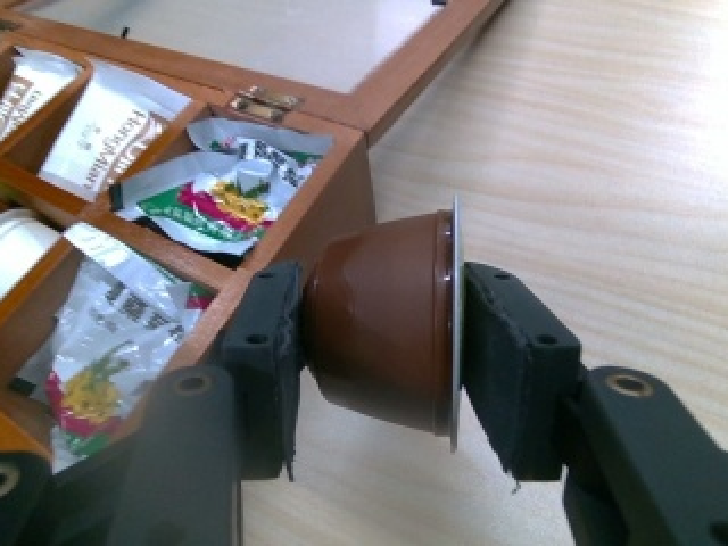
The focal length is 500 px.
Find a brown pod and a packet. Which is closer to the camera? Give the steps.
Brown pod: at (378, 294), depth ≈ 8.9 cm
Packet: at (126, 108), depth ≈ 20.1 cm
Compare the depths: 8.9 < 20.1
Closer: brown pod
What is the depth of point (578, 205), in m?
0.195
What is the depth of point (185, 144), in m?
0.181
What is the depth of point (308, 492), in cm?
15.6
